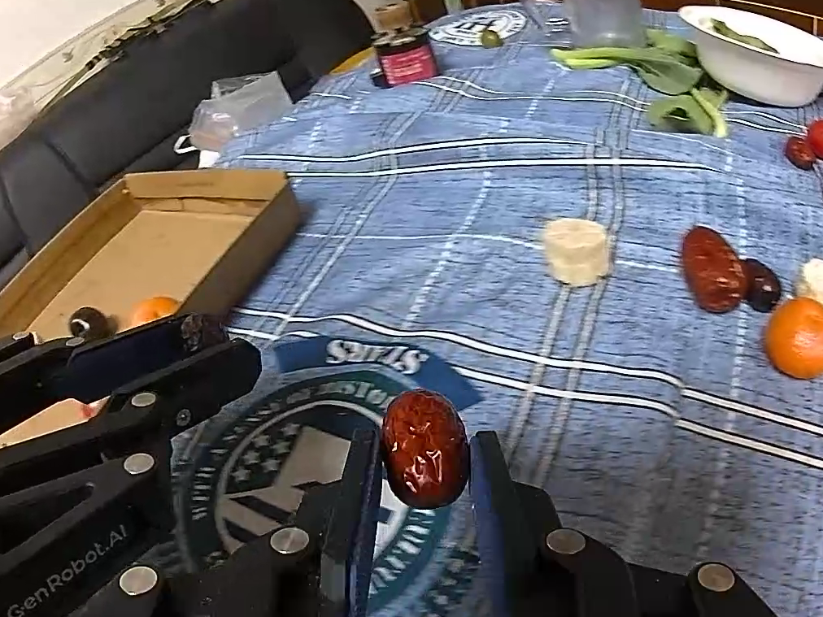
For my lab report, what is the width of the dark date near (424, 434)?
2.0 centimetres.
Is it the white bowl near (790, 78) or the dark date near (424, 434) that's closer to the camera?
The dark date.
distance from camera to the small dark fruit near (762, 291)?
18.2 centimetres.
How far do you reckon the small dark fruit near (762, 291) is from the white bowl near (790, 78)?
22.7 centimetres.
